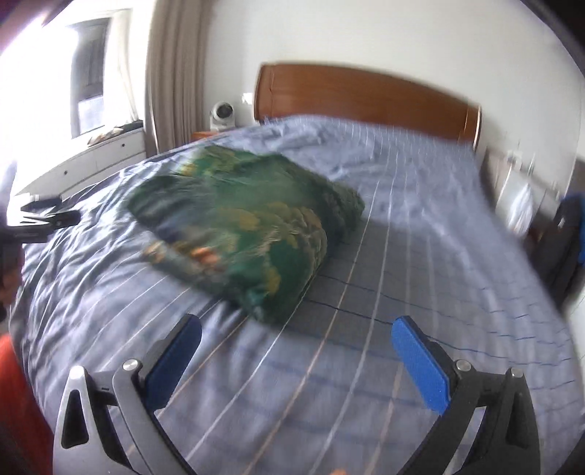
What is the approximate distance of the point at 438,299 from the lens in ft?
0.927

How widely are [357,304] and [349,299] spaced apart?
1.2 cm

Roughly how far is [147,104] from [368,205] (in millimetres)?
2231

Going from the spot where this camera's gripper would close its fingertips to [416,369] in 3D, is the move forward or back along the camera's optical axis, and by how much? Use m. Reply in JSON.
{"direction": "back", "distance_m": 0.049}

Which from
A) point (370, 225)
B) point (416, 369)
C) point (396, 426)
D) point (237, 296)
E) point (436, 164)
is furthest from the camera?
point (436, 164)

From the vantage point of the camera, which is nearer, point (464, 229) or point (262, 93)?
point (464, 229)

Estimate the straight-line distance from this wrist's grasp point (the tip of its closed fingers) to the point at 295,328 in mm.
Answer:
105

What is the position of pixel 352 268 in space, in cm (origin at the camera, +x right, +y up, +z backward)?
(8.1, -1.7, -31.6)

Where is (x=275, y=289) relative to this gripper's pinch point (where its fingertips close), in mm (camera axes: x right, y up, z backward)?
(-21, 4, -91)

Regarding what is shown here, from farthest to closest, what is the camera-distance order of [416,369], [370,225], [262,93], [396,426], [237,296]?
[262,93] → [370,225] → [237,296] → [396,426] → [416,369]

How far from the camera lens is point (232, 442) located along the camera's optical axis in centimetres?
12.9

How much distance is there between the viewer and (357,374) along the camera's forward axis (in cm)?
18.7

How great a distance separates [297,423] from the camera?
0.148 meters

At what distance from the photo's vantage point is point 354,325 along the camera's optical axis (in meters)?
0.235

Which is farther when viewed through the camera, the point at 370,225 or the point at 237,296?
the point at 370,225

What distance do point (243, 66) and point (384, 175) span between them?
1.828 m

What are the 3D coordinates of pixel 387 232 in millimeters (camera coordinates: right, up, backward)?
(181, 46, -418)

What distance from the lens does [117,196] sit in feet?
1.449

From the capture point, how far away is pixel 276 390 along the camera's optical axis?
17.2cm

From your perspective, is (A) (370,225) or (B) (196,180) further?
(A) (370,225)

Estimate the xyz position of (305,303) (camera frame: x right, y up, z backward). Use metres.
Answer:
(0.011, -0.054, -0.255)

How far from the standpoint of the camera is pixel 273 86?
143.4 cm

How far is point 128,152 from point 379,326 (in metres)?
2.437

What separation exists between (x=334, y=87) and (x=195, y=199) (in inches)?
62.32

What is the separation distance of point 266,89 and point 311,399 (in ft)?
6.549

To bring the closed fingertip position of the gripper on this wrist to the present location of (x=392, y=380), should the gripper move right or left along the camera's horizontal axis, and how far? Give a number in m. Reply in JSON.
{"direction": "right", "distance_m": 0.094}

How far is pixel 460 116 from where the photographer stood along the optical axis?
3.334 ft
